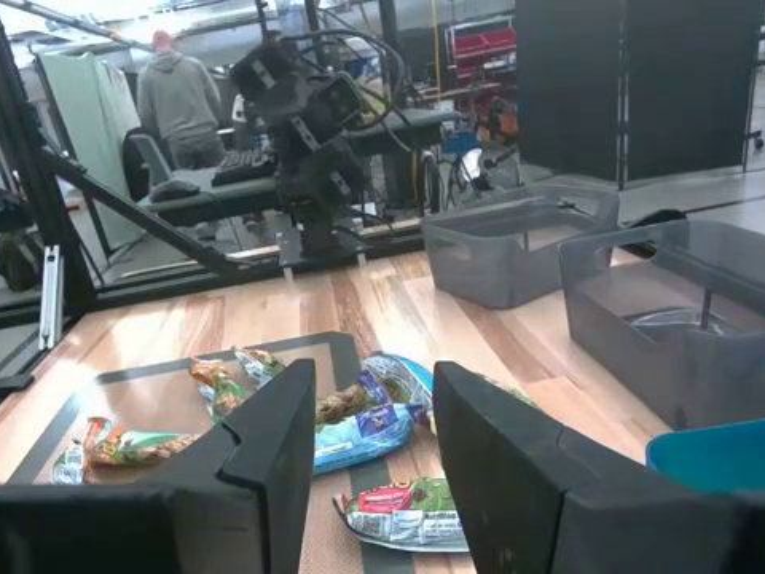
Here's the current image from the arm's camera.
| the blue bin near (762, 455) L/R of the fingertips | right |
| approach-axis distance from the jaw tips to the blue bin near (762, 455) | 100 mm |
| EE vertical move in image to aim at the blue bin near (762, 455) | down |
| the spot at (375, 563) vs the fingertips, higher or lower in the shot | lower |
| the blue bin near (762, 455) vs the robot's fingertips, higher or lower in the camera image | lower |
